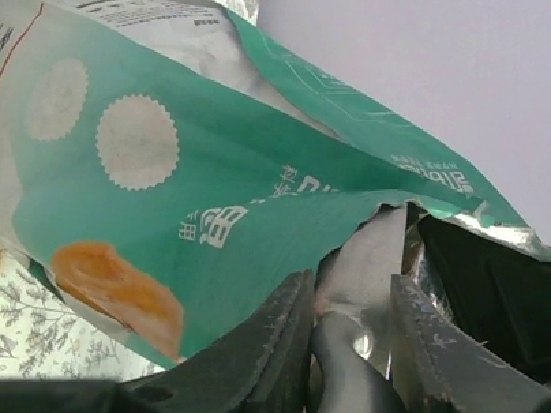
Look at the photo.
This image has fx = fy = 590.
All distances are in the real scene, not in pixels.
distance the spot at pixel (102,213) to the spot at pixel (409,62): 0.690 m
the spot at pixel (453,391) distance to camera: 0.073 m
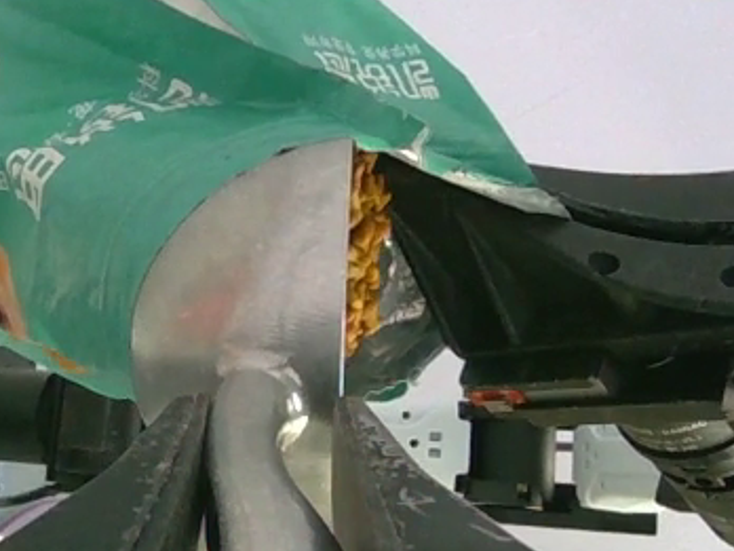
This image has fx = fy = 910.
distance the spot at pixel (182,70) to the spot at pixel (161,150): 0.031 m
the spot at pixel (30,5) distance to camera: 0.210 m
